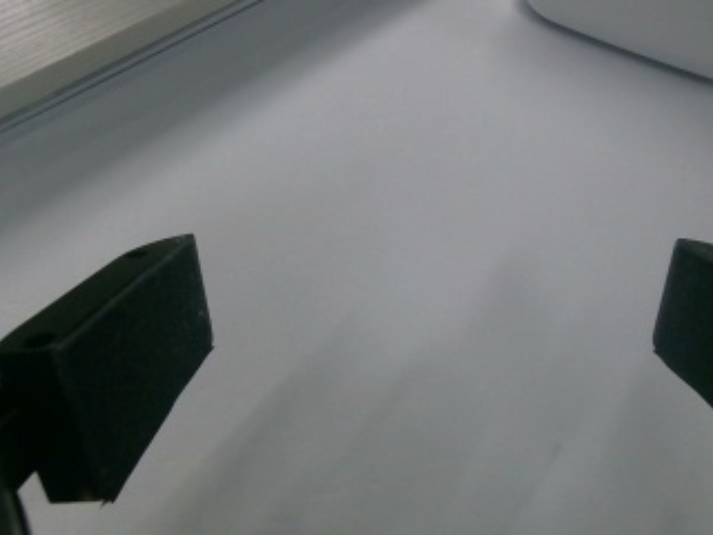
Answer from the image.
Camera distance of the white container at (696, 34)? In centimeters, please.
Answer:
18.2 centimeters
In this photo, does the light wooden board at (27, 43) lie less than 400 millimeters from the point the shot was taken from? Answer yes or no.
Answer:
yes
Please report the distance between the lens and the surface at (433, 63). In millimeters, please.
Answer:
201 millimeters
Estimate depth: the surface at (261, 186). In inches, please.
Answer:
6.6 inches
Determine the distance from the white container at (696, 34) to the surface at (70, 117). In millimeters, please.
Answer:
245 millimeters
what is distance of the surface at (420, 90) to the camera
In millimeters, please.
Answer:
192 millimeters
